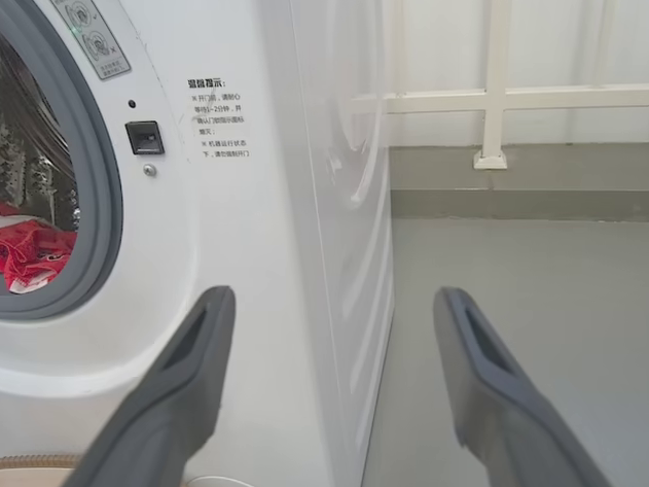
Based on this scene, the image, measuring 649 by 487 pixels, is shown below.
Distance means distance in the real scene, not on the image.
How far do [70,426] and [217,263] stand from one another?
0.27 meters

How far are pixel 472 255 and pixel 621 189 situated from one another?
0.996ft

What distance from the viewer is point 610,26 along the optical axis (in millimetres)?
890

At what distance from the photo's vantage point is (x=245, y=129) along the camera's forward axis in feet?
0.88

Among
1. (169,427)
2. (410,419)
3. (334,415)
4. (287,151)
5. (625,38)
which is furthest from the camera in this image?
(625,38)

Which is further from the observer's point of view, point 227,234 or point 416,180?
point 416,180

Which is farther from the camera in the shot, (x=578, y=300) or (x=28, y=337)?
(x=578, y=300)

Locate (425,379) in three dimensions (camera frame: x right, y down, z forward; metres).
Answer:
(0.136, 0.182, 0.689)

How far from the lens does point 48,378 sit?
18.28 inches

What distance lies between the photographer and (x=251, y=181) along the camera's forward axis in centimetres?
28.6

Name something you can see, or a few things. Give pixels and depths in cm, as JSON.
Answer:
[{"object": "white railing", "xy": [587, 97], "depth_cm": 94.0}]

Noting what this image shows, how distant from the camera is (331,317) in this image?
1.304ft

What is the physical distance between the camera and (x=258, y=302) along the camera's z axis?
33.4 cm

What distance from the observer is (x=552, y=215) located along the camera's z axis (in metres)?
0.97

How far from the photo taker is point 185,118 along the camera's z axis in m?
0.27

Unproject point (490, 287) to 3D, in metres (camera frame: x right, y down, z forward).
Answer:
(0.272, 0.072, 0.834)

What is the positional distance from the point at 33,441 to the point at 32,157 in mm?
368

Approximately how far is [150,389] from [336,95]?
341 mm
